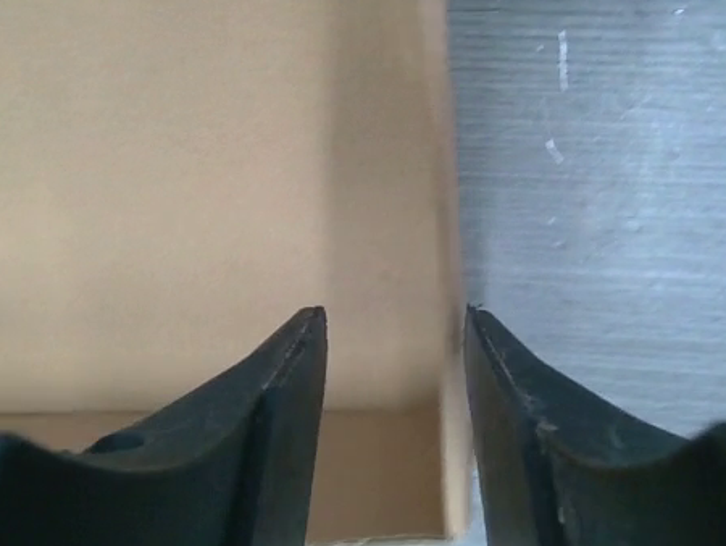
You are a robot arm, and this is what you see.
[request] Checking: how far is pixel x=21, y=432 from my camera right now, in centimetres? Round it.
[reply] 25
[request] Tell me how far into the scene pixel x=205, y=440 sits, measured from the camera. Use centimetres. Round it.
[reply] 8
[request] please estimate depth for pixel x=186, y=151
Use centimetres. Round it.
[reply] 21
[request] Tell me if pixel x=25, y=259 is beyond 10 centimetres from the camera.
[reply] yes
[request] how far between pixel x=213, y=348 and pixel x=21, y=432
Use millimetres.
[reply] 86
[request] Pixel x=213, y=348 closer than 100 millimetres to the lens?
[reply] no
